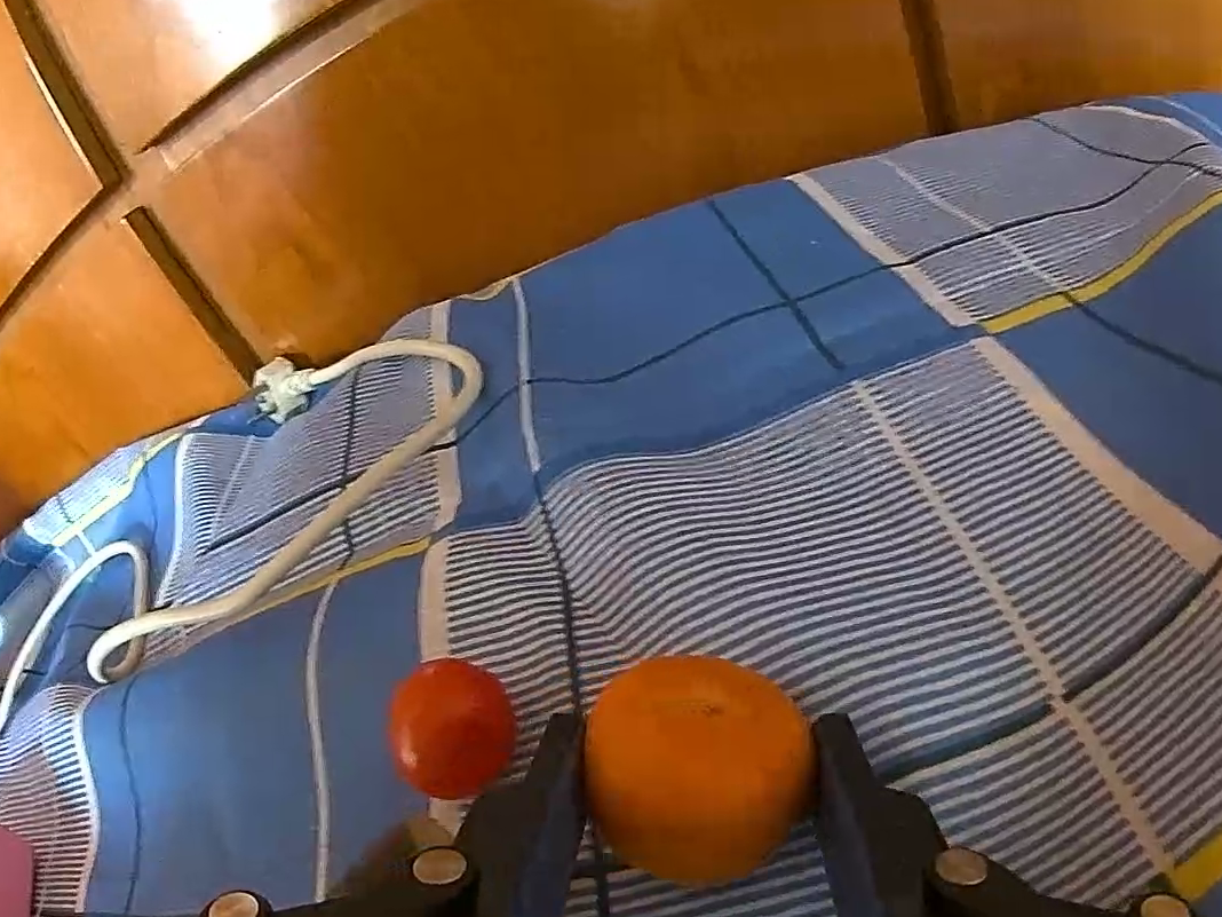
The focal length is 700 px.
If the arms must not cross, with one working from the image's left and the other from its right, which object goes to the left arm, the small red tomato at (449,713) or the orange fruit at (697,749)? The small red tomato
If motion from the orange fruit at (697,749)'s position to the small red tomato at (449,713)'s position continued one more equal step, would it end up to the right or left of the small red tomato at (449,713)? Left
Nudging the cloth at (1173,465) so it sits further from the image's vertical centre line means moving it which way, right or left? Right
